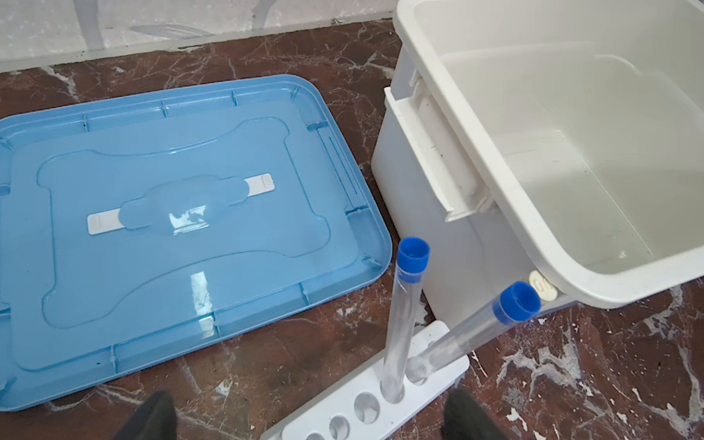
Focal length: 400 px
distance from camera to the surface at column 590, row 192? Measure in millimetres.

Roughly 496 millimetres.

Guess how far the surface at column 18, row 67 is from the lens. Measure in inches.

It's roughly 15.3 inches from the lens.

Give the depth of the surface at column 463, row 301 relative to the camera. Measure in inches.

12.4 inches, roughly.

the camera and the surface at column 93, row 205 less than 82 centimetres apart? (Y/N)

Y

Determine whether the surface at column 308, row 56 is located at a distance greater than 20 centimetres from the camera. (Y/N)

Y

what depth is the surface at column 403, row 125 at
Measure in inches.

Estimated at 10.3 inches.

